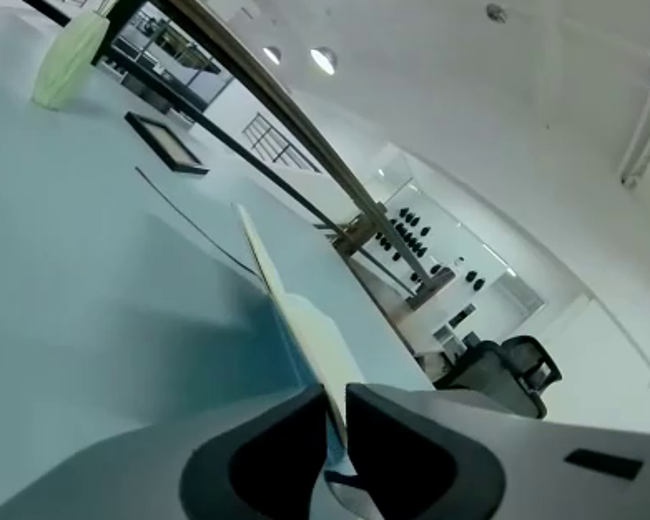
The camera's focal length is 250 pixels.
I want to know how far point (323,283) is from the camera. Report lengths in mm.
565 mm.
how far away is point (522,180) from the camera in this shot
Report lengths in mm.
2273 mm.
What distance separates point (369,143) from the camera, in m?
4.035 m.
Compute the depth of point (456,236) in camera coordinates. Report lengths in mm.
4286 mm.
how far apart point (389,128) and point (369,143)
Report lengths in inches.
21.9 in.
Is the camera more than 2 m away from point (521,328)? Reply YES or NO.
YES.
